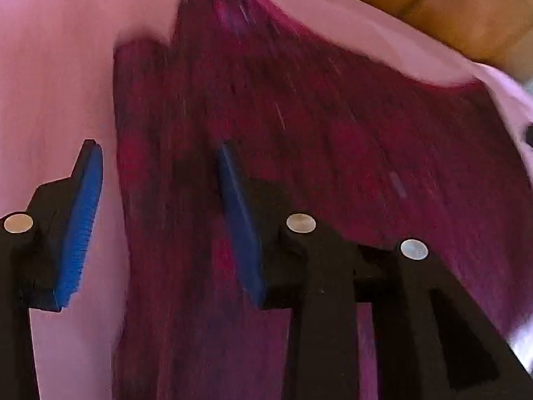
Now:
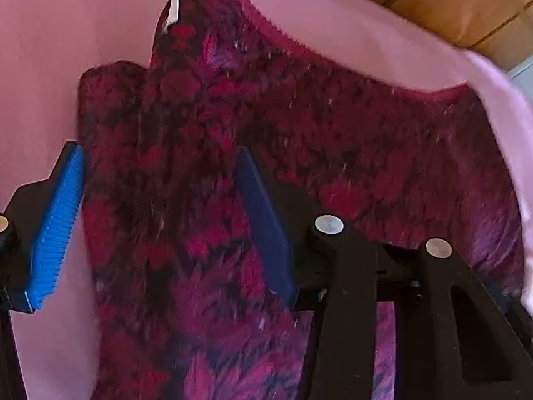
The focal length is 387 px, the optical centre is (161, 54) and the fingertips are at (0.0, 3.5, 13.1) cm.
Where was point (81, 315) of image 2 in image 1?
[116, 304]
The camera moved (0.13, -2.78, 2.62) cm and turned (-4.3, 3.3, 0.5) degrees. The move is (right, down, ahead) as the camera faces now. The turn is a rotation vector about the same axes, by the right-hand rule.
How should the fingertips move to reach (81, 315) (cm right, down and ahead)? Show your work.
In image 1: (116, 304)
Lens distortion: too large to triangulate
Depth: about 13.8 cm
Right of the camera: about -3.5 cm
Down from the camera: about 11.4 cm
Offset = (right, down, depth) - fingertips = (-3.5, 11.4, 13.8) - (0.0, 3.5, 13.1) = (-3.5, 7.9, 0.7) cm
Between the fingers? no
